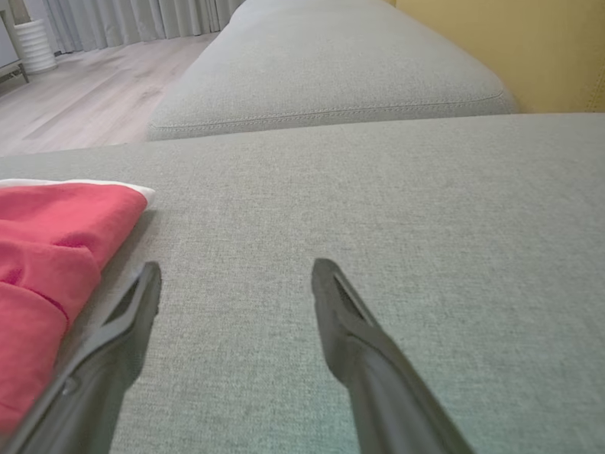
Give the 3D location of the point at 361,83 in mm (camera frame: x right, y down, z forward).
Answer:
(81, -203, 564)

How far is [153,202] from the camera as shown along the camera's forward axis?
0.258m

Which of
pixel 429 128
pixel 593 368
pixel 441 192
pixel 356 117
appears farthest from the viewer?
pixel 356 117

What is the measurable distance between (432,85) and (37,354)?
1.846 ft

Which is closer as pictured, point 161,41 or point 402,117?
point 402,117

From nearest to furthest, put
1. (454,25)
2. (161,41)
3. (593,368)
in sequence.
(593,368) < (454,25) < (161,41)

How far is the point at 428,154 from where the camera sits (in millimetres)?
309

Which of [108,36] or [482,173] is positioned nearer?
[482,173]

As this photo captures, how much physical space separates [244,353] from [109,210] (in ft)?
0.380

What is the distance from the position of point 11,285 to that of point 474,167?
0.293 meters

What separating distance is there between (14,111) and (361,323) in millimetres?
2553

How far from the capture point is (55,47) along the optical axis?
3266 millimetres

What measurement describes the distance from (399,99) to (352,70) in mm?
97

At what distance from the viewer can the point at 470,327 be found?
6.87 inches

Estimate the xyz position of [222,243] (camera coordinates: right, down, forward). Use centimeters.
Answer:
(-4.7, 1.0, 21.9)

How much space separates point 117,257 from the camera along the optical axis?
0.212m

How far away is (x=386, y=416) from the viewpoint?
0.221ft

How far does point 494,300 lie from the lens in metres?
0.187

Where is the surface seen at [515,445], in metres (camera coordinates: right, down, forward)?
(0.072, 0.075, 0.138)

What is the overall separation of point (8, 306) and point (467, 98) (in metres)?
0.568

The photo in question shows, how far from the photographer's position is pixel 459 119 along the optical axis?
0.398 meters

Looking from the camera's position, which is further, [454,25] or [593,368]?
[454,25]

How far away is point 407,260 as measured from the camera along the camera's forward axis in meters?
0.208
